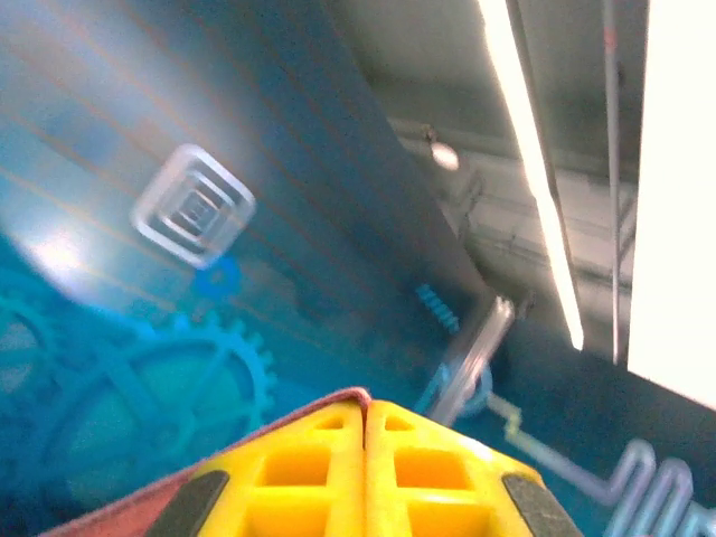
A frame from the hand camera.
Is the separation between the point at (223, 434) and the camera under 9.4 in?
Options: Yes | No
No
depth of the point at (88, 33)
Options: 3.1 in | 11.6 in | 6.0 in | 1.6 in
11.6 in
What's the length of the vector from the point at (581, 352) to the point at (180, 416)?
Options: 18.9 in | 29.0 in | 12.3 in
29.0 in
